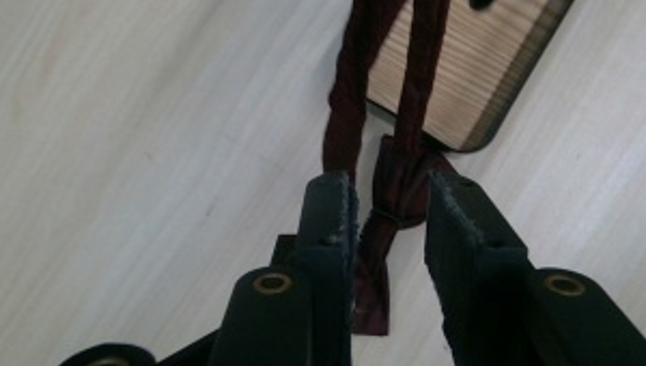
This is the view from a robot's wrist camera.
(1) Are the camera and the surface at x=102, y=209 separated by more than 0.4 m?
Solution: No.
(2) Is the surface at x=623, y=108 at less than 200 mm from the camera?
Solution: No.
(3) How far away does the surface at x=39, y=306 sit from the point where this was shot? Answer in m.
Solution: 0.303 m.
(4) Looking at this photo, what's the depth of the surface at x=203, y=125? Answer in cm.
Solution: 29.8 cm.
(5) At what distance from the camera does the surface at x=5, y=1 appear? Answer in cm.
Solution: 31.5 cm.
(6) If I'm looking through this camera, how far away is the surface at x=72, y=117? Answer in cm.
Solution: 30.7 cm.
